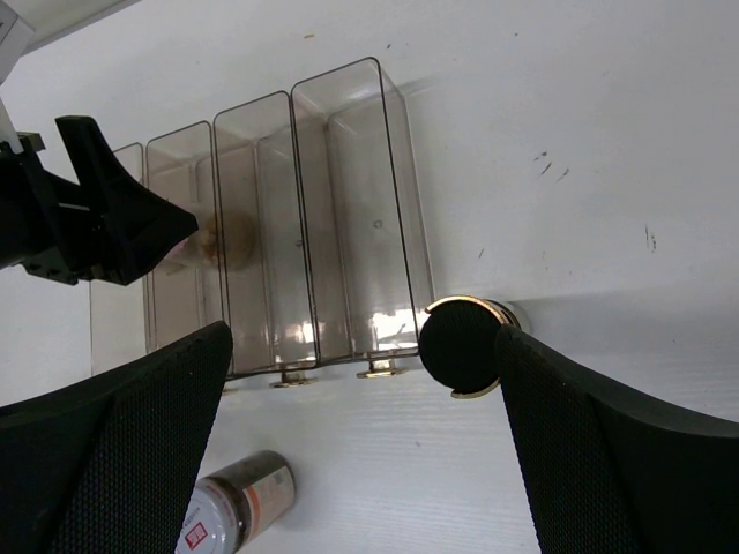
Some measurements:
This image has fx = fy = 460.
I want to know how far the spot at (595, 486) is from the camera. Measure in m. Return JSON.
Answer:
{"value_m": 0.079}
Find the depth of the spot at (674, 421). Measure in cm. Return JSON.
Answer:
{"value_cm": 6.9}
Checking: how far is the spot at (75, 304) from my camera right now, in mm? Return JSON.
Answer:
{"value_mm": 522}
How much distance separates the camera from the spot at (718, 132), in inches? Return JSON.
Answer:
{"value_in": 12.0}
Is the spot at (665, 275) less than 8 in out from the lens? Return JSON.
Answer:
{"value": false}
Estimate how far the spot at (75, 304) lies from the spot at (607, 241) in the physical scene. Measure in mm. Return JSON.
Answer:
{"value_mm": 558}
